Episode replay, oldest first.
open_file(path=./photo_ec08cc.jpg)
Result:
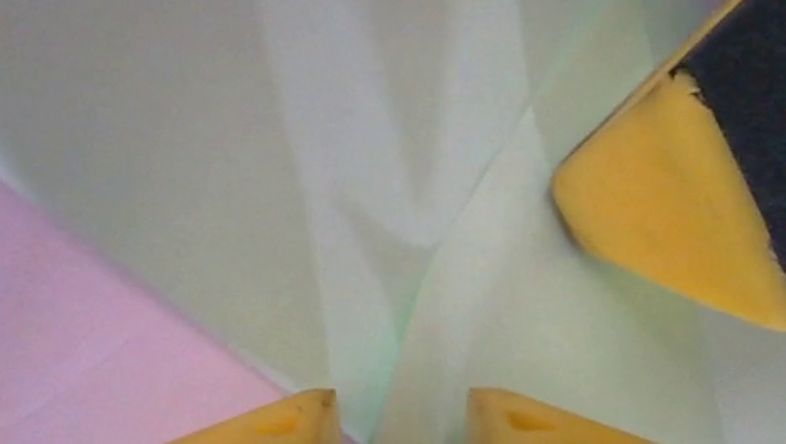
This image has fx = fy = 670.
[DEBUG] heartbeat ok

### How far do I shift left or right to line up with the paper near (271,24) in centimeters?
2.1 cm to the left

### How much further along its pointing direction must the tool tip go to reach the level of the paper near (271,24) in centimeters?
3.4 cm

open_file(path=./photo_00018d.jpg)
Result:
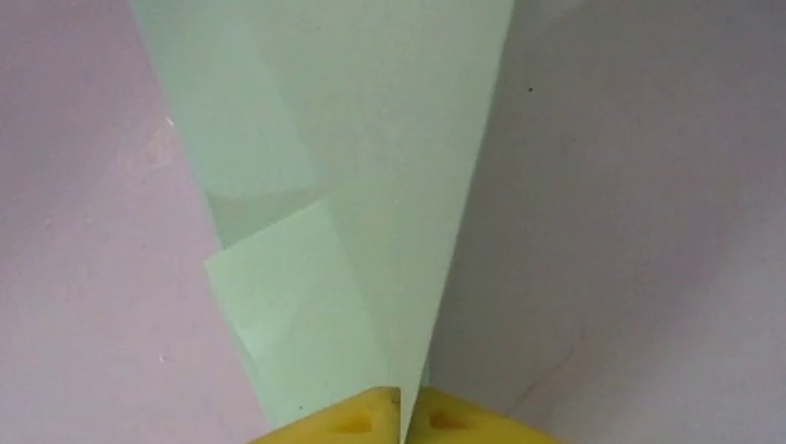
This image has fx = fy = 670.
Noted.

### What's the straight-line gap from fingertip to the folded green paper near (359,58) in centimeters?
6.1 cm

